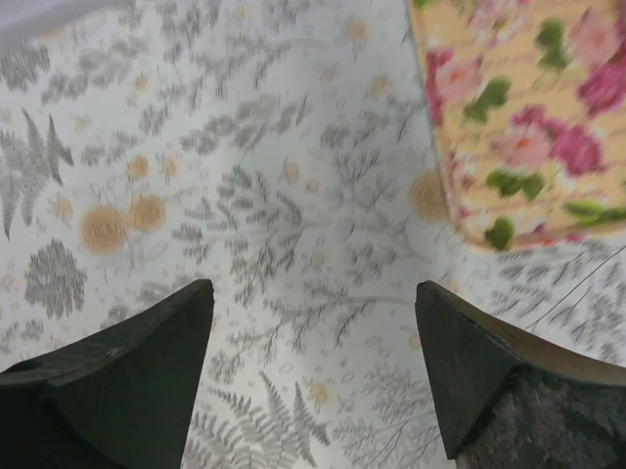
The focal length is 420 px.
[request] From the camera, how far is the spot at pixel 426,59 (centimeters)?
[reply] 29.7 cm
[request] How far does the camera sit from the spot at pixel 561,150 (centimeters)?
[reply] 27.8 cm
[request] Does the spot at pixel 245,333 appear deeper in the image than the spot at pixel 499,329?
[reply] yes
[request] Work out how far the spot at pixel 389,441 is from the camera's viewpoint. I need it in centimeters.
[reply] 29.0 cm
